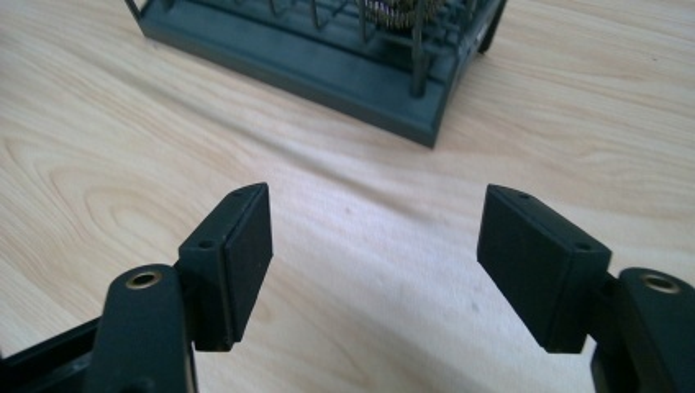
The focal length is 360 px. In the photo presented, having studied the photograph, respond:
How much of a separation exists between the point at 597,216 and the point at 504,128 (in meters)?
0.07

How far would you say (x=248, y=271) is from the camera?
0.269 ft

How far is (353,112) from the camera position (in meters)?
0.20

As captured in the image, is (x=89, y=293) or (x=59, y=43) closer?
(x=89, y=293)

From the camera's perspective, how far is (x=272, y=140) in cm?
20.4

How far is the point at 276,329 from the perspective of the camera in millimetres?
149

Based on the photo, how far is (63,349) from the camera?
2.35 inches

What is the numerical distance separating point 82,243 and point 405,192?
162 millimetres

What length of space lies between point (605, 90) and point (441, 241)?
0.15 meters

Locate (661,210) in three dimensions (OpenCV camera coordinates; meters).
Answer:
(0.150, 0.007, 0.169)

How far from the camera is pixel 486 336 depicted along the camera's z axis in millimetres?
143

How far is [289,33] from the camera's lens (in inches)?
8.60

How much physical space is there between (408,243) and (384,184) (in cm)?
3.5

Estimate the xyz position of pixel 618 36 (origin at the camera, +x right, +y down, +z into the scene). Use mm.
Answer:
(183, -108, 238)

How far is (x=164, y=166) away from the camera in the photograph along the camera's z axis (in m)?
0.20

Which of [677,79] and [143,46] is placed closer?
[677,79]

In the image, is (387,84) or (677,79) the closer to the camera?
(387,84)

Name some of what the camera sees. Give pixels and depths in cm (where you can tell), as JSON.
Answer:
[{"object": "basket", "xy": [328, 74], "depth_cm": 20.4}, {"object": "coil", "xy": [402, 9]}]
